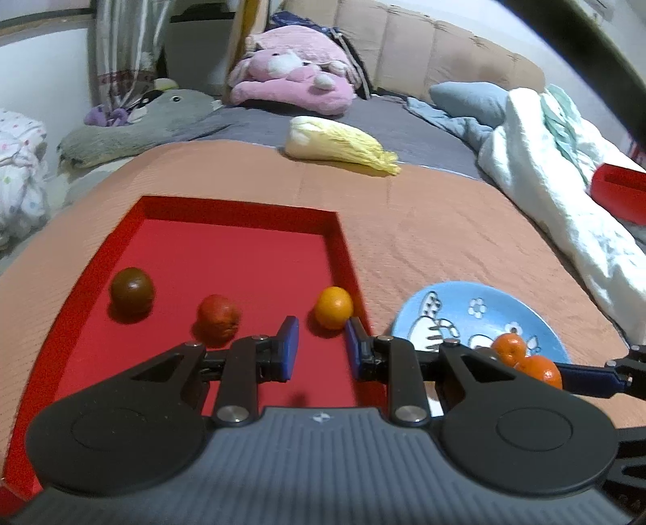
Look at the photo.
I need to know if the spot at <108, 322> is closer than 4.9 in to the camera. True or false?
false
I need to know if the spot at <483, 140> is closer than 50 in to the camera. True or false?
true
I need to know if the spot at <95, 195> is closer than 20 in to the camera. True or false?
true
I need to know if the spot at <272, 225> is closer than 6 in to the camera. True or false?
false
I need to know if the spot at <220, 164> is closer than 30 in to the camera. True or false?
true
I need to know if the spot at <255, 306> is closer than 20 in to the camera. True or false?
true
